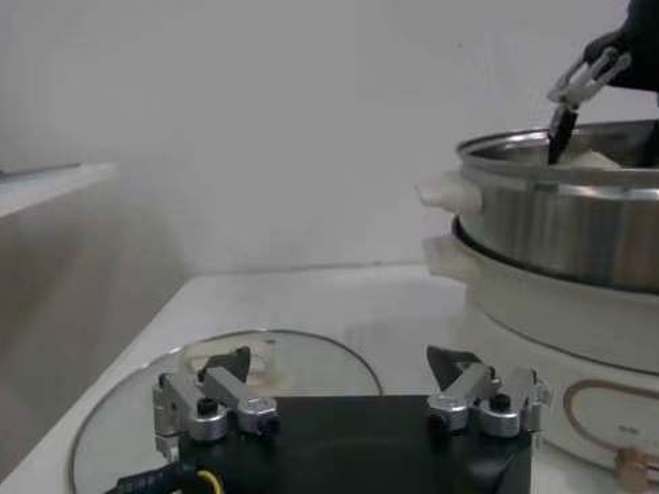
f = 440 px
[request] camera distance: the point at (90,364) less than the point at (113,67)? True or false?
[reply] false
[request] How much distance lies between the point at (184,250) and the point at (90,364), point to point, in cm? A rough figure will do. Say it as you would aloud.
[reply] thirty-two centimetres
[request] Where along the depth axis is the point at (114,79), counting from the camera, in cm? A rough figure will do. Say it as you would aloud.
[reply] sixty-seven centimetres
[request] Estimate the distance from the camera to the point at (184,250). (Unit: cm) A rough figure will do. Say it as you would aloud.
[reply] seventy-five centimetres
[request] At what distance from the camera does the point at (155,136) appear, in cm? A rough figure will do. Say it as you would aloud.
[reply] sixty-nine centimetres
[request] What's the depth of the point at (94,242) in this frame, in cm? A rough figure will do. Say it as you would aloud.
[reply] seventy-five centimetres
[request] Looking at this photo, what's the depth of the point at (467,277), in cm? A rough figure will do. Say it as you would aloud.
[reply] thirty-six centimetres
